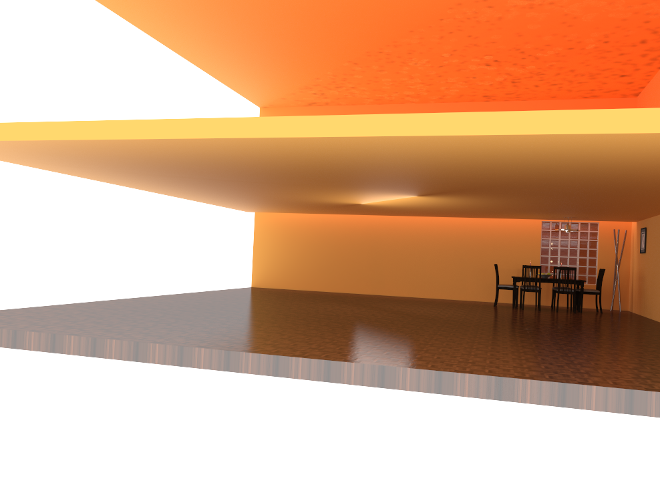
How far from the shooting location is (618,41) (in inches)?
348

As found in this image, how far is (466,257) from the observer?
1246 cm

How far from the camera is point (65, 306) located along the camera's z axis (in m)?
7.53

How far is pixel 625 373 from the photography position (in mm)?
4526

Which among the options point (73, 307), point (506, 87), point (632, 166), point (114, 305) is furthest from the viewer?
point (506, 87)

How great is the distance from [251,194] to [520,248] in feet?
19.6

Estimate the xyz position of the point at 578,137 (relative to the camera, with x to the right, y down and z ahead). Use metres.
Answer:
(1.75, -0.78, 4.18)

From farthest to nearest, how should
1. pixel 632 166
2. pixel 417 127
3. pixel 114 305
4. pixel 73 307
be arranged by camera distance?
pixel 114 305, pixel 73 307, pixel 632 166, pixel 417 127

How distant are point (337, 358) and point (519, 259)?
847cm

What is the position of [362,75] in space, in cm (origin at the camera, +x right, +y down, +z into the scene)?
(61, -320, 1107)

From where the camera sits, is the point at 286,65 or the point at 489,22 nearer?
the point at 489,22

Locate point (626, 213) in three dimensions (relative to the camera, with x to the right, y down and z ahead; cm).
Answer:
(481, -55, 960)

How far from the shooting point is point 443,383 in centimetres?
428

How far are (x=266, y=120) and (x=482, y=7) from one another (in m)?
4.60

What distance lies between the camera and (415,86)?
1159cm

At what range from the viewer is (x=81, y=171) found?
24.3 ft

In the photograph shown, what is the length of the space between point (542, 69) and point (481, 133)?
6.88m

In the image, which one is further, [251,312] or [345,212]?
[345,212]

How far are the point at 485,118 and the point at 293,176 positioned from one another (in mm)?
3140

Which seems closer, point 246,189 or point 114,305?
point 114,305

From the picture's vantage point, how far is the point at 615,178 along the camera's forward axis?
19.5 ft

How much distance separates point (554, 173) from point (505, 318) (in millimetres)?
3349

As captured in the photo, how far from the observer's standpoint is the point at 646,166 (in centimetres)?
519
